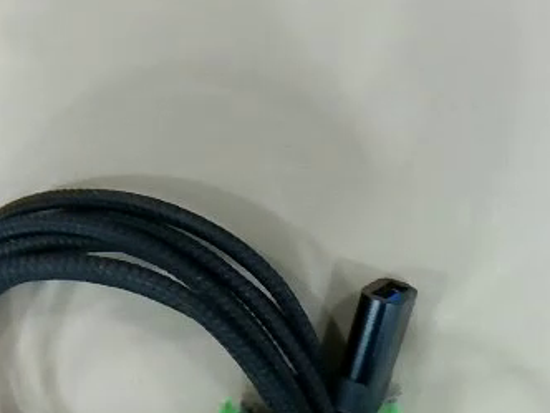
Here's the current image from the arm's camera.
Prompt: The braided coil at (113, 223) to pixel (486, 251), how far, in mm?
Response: My estimate is 83 millimetres.

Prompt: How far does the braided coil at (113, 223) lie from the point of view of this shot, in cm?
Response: I'd say 12.6 centimetres.

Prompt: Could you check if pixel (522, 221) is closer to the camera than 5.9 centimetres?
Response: no

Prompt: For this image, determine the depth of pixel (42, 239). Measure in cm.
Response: Its depth is about 12.9 centimetres.

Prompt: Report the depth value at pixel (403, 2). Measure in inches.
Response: The camera is 4.7 inches from pixel (403, 2).

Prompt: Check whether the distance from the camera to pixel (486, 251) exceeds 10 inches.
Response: no

